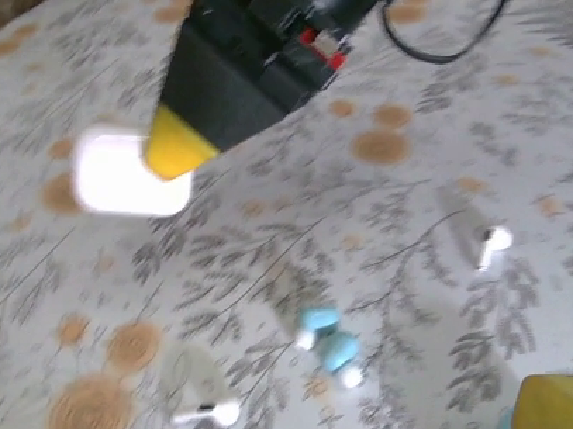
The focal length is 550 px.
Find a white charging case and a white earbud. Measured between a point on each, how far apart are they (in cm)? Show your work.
White charging case: pixel (113, 180), depth ≈ 26.2 cm
White earbud: pixel (225, 412), depth ≈ 24.9 cm
Difference in the image plane ≈ 11.9 cm
Depth difference = 26.2 - 24.9 = 1.3 cm
Straight-line distance = √(difference in the image plane² + depth difference²) = √(11.9² + 1.3²) = 12.0 cm
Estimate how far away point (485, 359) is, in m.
0.267
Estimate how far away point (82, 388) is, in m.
0.277
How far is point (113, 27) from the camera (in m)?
0.579
